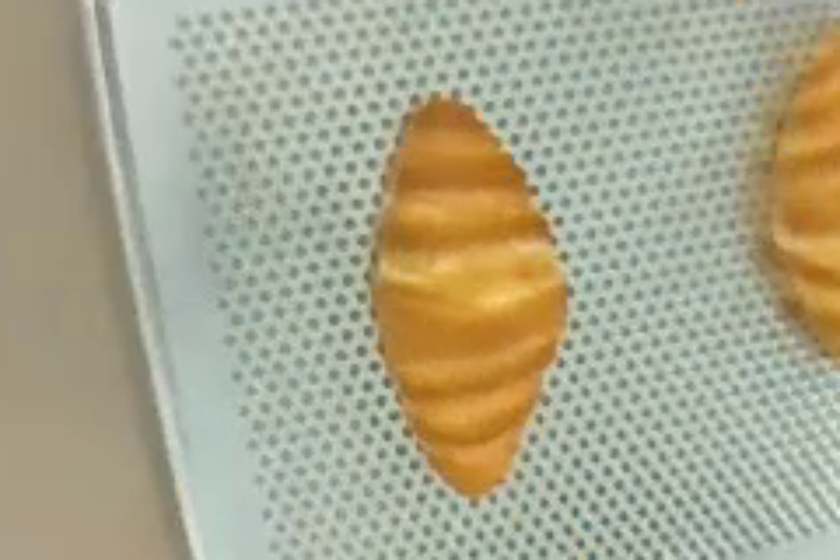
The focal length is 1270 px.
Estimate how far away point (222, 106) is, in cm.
45.5
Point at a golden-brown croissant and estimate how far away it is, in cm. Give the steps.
Location: (470, 285)
Endpoints: (469, 110), (469, 495)
Span in the image = 495 - 110 = 385 px
True span ≈ 14.4 cm
Depth = focal length × true span / span in the image = 1270 × 14.4 / 385 = 47.5 cm
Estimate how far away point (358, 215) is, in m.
0.475
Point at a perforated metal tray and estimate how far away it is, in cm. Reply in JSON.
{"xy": [712, 477], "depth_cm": 52.8}
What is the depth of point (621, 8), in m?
0.495
